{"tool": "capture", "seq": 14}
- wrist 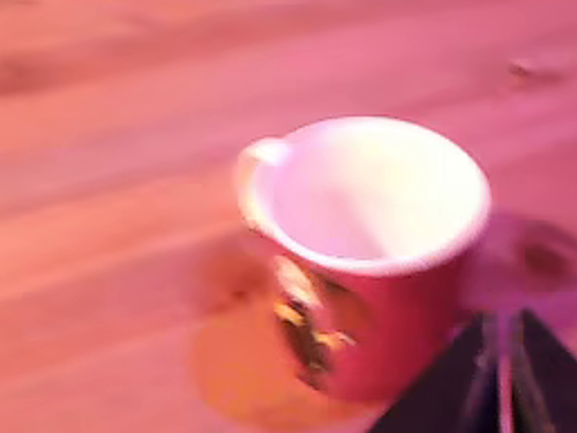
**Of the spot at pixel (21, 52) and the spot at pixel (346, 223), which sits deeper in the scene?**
the spot at pixel (21, 52)

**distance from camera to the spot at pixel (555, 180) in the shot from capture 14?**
48.8 centimetres

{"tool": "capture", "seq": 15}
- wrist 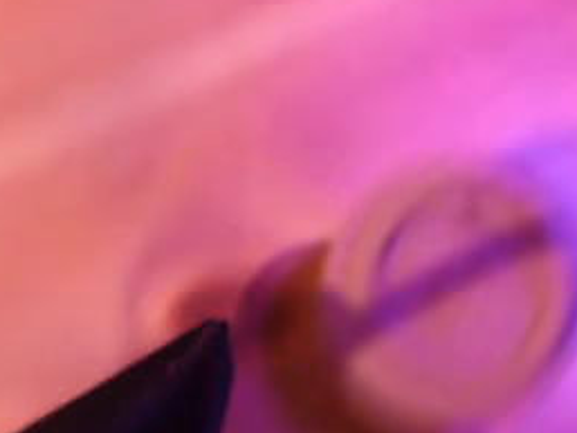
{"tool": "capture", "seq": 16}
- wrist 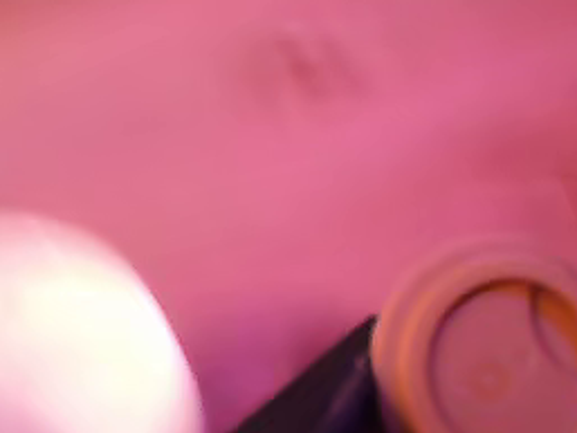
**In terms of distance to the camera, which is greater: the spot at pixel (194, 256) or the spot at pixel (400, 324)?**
the spot at pixel (194, 256)

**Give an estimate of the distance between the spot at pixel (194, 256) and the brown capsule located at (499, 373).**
23.5 centimetres

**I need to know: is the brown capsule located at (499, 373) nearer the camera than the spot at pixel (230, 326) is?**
yes

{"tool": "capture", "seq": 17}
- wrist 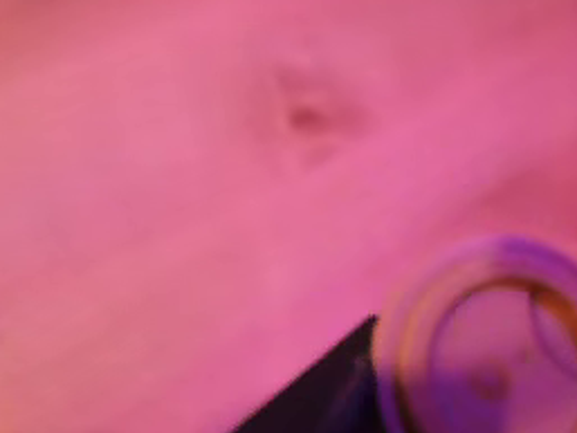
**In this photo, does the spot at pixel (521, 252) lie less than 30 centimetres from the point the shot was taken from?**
yes

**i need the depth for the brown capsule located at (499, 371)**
11.0 centimetres

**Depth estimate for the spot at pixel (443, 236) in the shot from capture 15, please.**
14.7 centimetres

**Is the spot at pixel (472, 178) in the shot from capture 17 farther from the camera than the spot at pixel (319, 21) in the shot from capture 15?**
yes

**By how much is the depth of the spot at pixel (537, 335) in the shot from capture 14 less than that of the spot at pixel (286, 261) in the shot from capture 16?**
21.8 centimetres

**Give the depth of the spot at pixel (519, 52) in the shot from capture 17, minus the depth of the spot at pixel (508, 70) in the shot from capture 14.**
-15.1 centimetres

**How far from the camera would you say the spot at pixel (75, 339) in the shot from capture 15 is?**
14.6 centimetres

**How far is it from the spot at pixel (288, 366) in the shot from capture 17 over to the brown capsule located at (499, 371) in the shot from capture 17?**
22.8 centimetres

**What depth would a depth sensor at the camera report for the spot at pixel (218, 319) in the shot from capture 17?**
34.5 centimetres

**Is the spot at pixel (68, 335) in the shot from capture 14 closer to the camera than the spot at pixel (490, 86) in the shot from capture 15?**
no

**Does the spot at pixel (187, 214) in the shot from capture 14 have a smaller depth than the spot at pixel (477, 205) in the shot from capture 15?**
no

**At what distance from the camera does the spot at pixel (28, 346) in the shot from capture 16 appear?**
25.2 centimetres

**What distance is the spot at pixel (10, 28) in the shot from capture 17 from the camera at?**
41.5 centimetres

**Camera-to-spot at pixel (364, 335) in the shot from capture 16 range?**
12.3 centimetres

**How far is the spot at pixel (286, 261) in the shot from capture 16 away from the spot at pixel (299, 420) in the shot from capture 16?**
23.5 centimetres

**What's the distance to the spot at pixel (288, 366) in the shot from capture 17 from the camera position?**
33.5 centimetres

